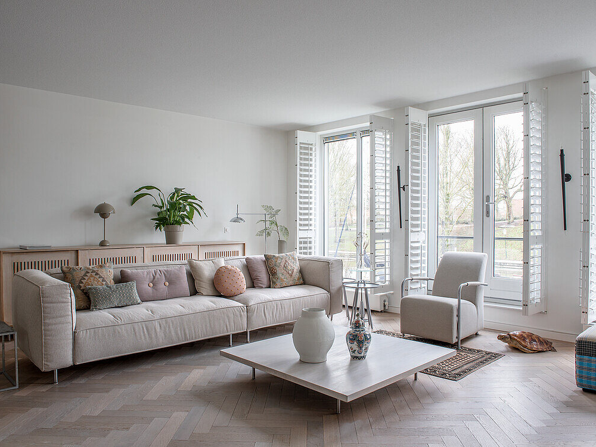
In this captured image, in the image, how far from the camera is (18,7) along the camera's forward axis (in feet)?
9.62

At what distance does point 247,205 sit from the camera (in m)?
6.70

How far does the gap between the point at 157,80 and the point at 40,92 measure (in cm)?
141

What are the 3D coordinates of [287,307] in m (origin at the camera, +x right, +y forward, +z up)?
(-0.10, 4.39, -0.82)

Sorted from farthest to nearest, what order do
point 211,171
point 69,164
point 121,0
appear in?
point 211,171 > point 69,164 > point 121,0

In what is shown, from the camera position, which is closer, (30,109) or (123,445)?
(123,445)

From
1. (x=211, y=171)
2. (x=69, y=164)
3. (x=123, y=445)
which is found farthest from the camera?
(x=211, y=171)

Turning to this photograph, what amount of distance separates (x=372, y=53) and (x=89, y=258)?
3522 millimetres

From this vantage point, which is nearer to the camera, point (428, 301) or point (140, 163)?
point (428, 301)

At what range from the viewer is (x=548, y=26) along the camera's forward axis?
3272mm

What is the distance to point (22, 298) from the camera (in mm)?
3319

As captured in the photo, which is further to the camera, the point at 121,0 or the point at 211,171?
the point at 211,171

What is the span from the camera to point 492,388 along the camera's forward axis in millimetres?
3094

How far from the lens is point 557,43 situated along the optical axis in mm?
3589

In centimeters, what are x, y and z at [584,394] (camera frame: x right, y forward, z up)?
(191, 301, -114)

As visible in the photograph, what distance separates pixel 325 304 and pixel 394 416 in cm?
213

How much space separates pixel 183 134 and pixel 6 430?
4239 mm

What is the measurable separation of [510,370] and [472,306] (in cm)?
86

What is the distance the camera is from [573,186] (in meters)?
4.30

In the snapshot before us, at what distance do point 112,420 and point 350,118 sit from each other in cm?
490

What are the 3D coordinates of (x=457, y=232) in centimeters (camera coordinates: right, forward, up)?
(188, 532, -10)

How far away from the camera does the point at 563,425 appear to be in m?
2.53

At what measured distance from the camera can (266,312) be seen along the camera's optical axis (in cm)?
423
